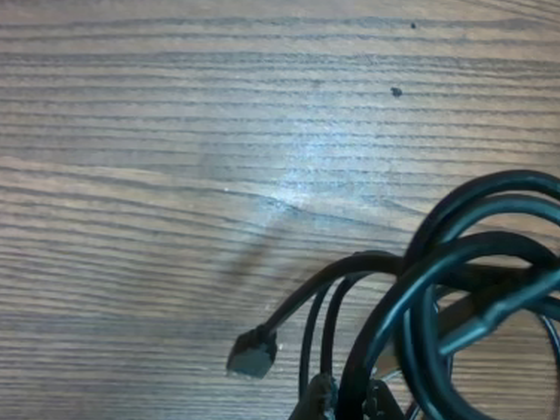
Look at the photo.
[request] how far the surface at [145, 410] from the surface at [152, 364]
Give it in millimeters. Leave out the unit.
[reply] 23
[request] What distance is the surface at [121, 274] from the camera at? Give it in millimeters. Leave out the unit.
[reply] 252
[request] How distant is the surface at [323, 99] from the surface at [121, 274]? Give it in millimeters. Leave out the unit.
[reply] 138
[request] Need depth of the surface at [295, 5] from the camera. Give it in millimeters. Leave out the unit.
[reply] 265
